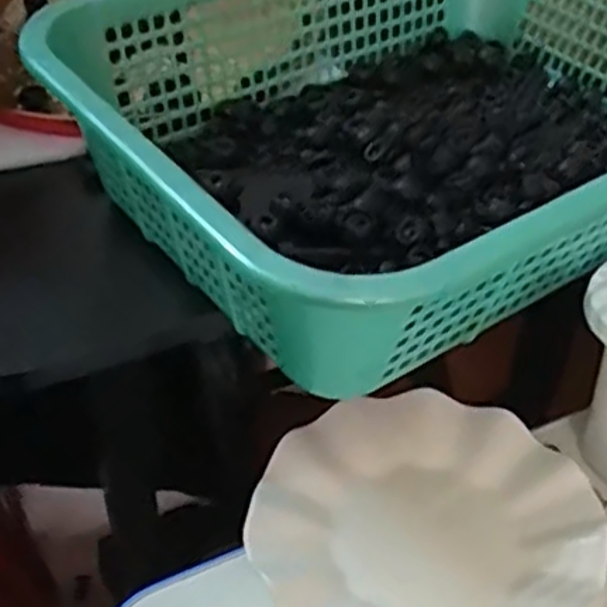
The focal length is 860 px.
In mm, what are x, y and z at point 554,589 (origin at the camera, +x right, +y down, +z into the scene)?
(131, 150, 439)

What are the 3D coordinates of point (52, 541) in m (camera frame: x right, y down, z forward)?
(-0.360, 0.343, 1.190)

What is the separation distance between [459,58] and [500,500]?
12.48 inches

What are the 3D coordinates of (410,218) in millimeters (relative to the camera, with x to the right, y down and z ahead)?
(56, -43, 469)

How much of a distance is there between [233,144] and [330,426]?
17.9 cm

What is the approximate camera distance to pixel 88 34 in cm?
50.3

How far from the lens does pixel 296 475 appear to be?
0.485 m

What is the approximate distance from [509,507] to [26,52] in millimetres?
356

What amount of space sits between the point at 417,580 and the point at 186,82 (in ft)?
1.100

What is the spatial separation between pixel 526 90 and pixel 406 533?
32.2 cm

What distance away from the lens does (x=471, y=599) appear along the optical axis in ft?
1.450

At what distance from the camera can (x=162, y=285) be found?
1.629 feet

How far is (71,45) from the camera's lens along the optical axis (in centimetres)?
49.5

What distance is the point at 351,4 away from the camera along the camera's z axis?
2.009 feet

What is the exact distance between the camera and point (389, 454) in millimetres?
506

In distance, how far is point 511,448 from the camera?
50.4 cm

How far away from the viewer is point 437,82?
0.608 metres

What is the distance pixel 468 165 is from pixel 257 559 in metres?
0.249
